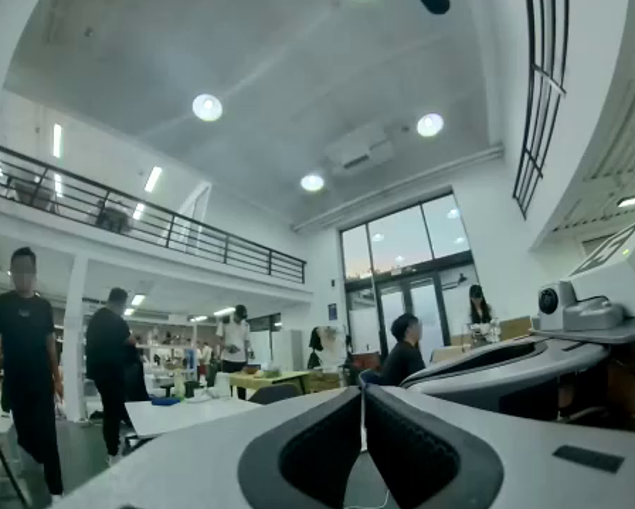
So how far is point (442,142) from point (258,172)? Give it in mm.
About 4396 mm, straight-line.
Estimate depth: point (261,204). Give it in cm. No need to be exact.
It's 613 cm away.
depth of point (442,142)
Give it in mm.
Looks like 4208 mm.
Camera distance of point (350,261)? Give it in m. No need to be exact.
About 6.04 m from the camera.
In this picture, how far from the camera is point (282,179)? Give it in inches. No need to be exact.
It's 212 in away.
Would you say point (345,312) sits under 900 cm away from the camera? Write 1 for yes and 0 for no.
1
